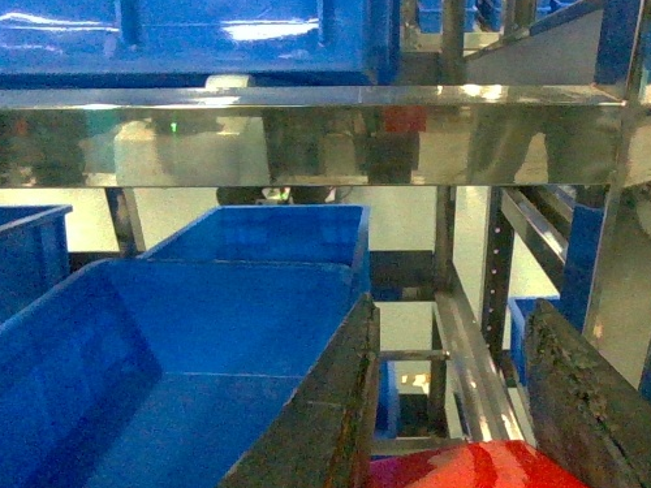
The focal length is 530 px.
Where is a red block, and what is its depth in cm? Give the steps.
Location: (479, 479)
Edge pixels: (369, 473), (570, 473)
Apparent size = 570 - 369 = 201 px
Actual size: about 2.9 cm
Depth = focal length * actual size / apparent size = 530 * 2.9 / 201 = 7.6 cm
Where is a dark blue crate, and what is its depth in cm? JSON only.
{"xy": [155, 365], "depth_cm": 69.0}
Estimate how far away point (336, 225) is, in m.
1.049
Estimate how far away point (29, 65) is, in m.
0.278
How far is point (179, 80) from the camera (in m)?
0.284
